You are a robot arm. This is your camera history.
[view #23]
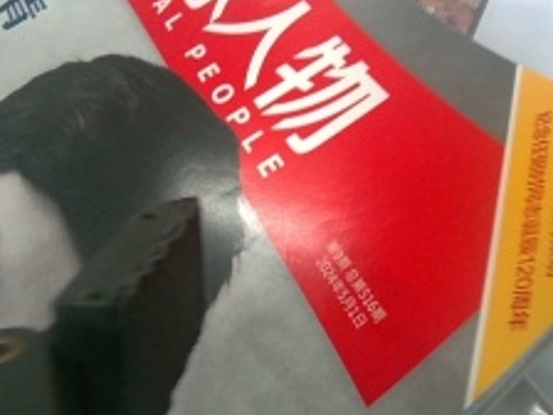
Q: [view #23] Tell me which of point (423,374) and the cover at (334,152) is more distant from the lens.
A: The cover at (334,152)
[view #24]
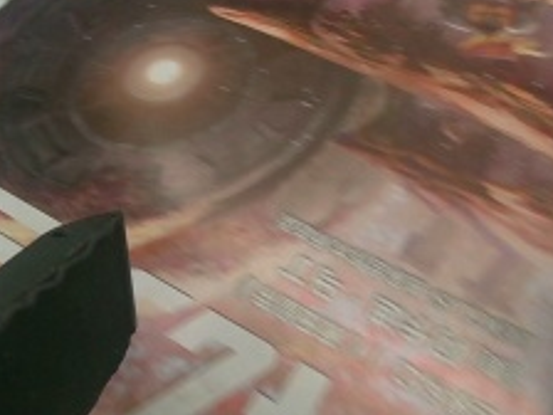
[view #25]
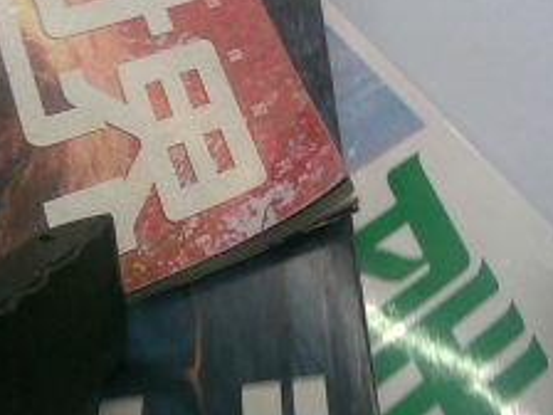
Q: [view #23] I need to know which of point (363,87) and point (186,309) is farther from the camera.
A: Point (363,87)
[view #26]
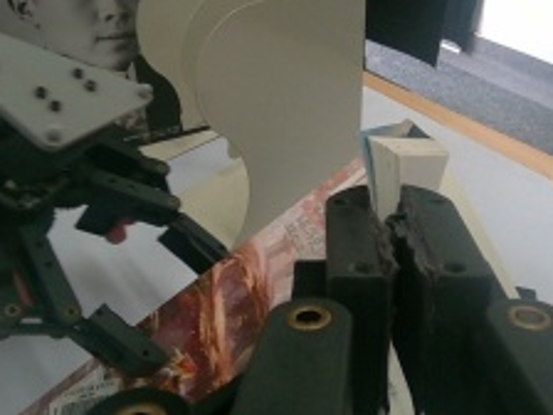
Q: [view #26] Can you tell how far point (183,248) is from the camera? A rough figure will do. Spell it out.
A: Thirty centimetres
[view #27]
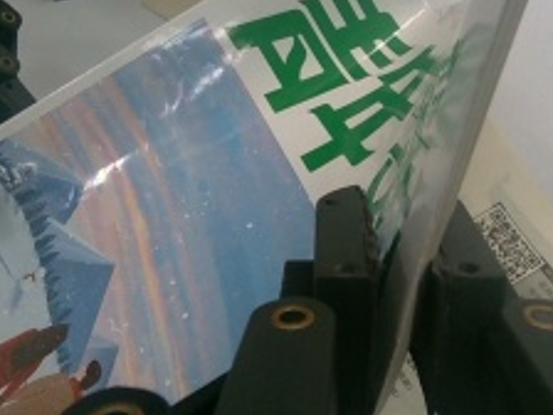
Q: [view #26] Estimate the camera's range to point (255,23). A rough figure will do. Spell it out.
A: Twenty-nine centimetres
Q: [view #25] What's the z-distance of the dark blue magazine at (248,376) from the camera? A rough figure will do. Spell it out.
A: Nine centimetres
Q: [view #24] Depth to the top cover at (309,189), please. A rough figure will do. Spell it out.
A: Thirteen centimetres
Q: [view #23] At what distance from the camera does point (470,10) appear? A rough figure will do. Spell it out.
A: Fourteen centimetres
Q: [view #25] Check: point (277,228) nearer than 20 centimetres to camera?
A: Yes
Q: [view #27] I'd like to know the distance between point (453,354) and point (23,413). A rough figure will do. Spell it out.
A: Sixteen centimetres
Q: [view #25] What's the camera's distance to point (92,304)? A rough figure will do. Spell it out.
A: Eight centimetres
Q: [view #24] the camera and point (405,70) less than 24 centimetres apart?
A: Yes
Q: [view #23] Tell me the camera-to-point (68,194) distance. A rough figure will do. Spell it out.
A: Fifteen centimetres
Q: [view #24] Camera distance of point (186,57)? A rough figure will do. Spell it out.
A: Fifteen centimetres
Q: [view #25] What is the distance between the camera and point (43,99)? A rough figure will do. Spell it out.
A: Ten centimetres
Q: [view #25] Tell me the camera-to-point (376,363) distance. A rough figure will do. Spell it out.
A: Ten centimetres
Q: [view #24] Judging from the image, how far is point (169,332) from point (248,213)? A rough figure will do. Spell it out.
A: Three centimetres
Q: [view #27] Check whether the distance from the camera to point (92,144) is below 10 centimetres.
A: No
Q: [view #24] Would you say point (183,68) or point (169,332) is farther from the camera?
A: Point (183,68)
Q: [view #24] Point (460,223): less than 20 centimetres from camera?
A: Yes
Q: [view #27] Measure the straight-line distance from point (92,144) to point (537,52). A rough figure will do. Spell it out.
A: Twenty-three centimetres
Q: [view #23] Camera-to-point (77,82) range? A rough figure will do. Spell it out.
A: Seventeen centimetres
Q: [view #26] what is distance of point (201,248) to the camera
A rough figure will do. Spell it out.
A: Thirty centimetres
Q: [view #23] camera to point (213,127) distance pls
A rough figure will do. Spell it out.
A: Fourteen centimetres
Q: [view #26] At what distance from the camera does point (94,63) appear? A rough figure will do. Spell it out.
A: Forty-seven centimetres
